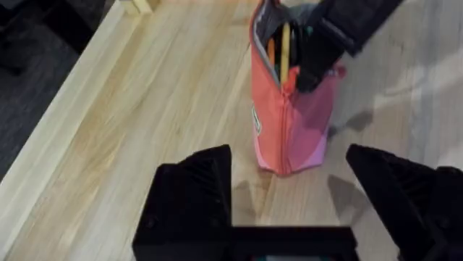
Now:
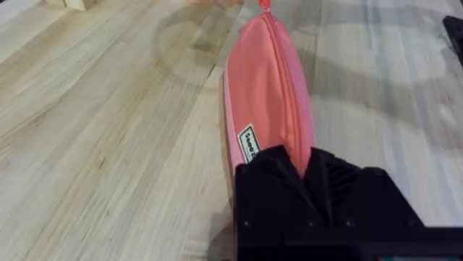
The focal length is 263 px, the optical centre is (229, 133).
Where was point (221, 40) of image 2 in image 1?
hidden
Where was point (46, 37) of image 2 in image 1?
[132, 42]
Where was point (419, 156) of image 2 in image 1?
[452, 95]
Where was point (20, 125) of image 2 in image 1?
[130, 111]
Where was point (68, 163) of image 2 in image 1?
[159, 132]
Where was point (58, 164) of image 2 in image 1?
[154, 134]
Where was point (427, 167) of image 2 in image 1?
[460, 104]
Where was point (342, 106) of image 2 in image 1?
[373, 54]
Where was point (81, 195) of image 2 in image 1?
[169, 152]
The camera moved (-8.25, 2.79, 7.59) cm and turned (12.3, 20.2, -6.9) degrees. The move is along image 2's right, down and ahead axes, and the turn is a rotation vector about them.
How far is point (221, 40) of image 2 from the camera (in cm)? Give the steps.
Same point in image 1: hidden, so can't triangulate
Estimated depth: about 38.8 cm
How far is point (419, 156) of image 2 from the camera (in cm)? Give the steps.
Same point in image 1: (452, 95)
Lens distortion: small
With the camera's turn undone = (452, 95) rotated by (-12.3, -20.2, 6.9) degrees = (325, 171)
Shift in x = 325 - 419 = -94 px
Pixels from centre = 325 - 229 = 96 px
Depth = (focal length * move right - pixels from centre * move ahead) / shift = (263 * (-8.25) - 96 * 7.59) / (-94) = (-2169.75 - 728.64) / (-94) = -2898.39 / (-94) = 30.8 cm
